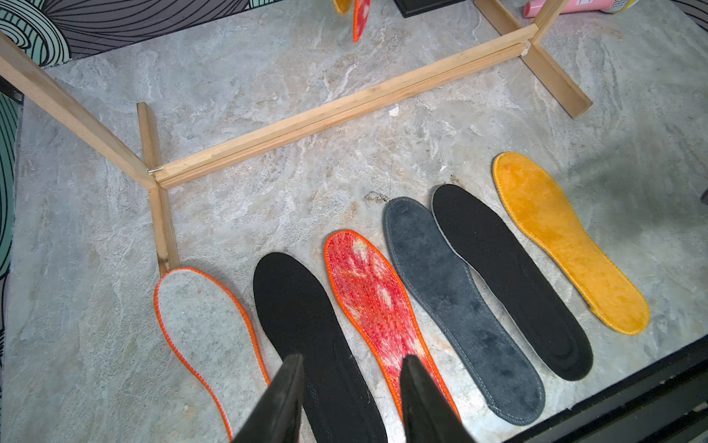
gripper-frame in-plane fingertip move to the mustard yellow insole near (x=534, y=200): right: 239 mm, down: 29 mm
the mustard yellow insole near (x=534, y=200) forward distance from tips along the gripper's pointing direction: 235 mm
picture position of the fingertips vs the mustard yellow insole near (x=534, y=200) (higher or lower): lower
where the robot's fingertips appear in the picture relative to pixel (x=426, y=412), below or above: above
